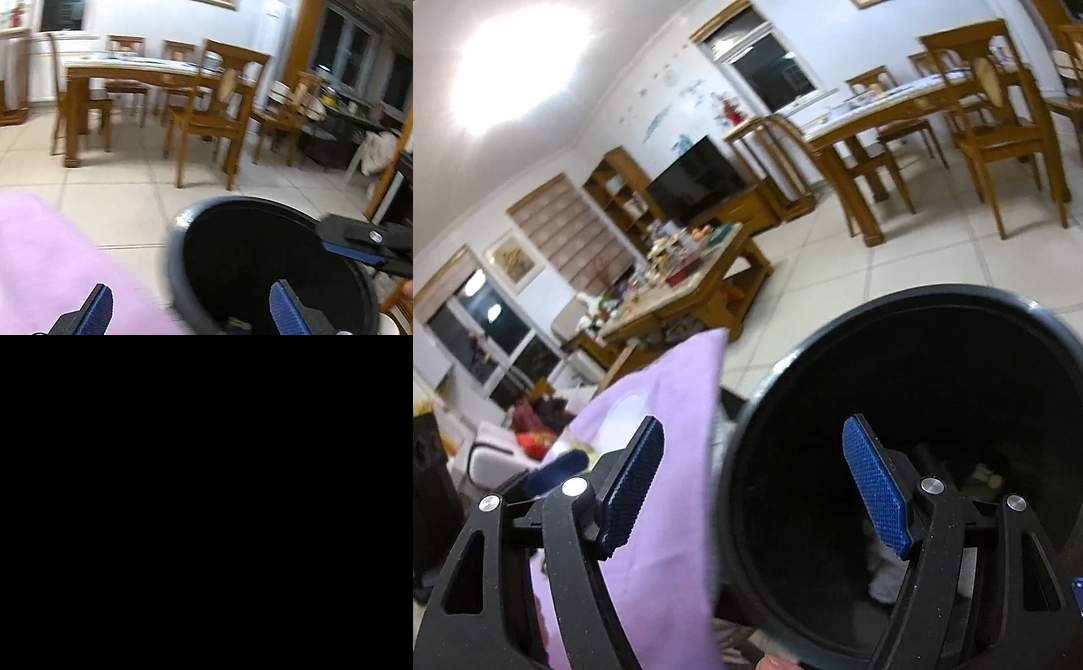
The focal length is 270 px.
The black round trash bin at 180,267 lies at roughly 0.8 feet from the camera.
distance from the white cup at 386,330 to the black round trash bin at 180,267 is roughly 1.7 feet
Seen from the camera, the purple cloth at 59,276 lies at a depth of 0.7 feet.
The Euclidean distance from the point at 376,89 to the purple cloth at 59,276 measures 18.1 feet.
The white cup at 386,330 appears at a camera distance of 1.3 feet.
Judging by eye, the point at 376,89 is 13.9 feet from the camera.
